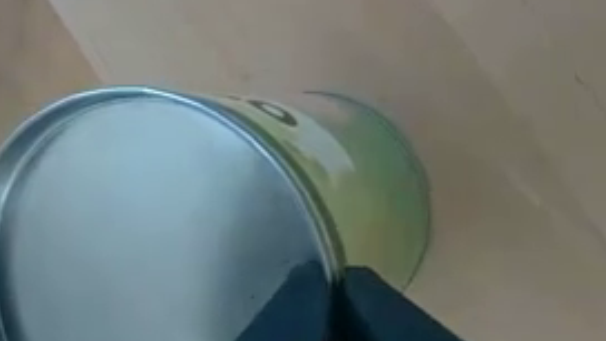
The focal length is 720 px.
Say the depth of pixel (x=482, y=226). Measure in centimetres. Just the number. 18.9
Say the depth of pixel (x=177, y=270). Measure in centimetres. Just the number. 12.1
Say the depth of pixel (x=591, y=252). Measure in centimetres. Just the number. 18.1
Say the depth of pixel (x=79, y=101). Measure in centimetres. Just the number. 12.2
